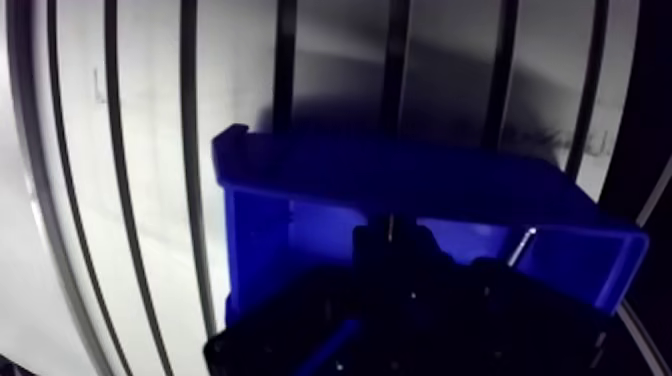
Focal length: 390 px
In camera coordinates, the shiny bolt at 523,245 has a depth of 7 inches.
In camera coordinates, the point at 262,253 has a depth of 7 inches.
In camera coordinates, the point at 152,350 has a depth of 11 inches.
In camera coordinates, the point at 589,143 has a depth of 6 inches.
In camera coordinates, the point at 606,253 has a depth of 5 inches.
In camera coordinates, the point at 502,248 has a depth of 7 inches.
